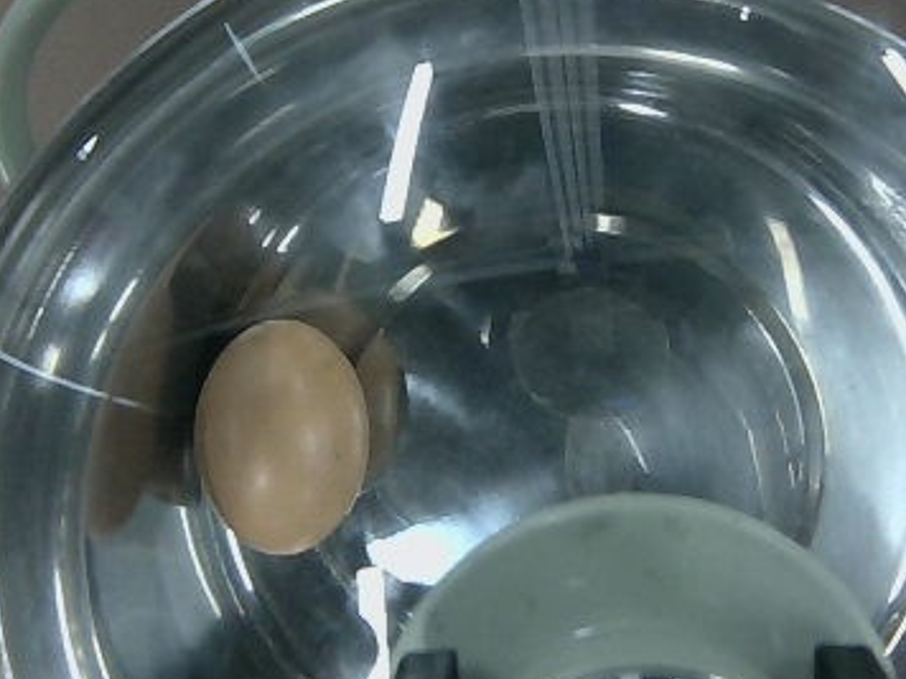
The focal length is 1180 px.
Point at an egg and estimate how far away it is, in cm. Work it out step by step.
Location: (281, 420)
Edges: (281, 321), (281, 553)
Size in pixels = 553 − 321 = 232 px
Real size ≈ 5.6 cm
Depth = focal length × real size / size in pixels = 1180 × 5.6 / 232 = 28.5 cm
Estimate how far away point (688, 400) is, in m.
0.301
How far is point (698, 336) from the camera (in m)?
0.298
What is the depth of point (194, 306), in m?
0.249
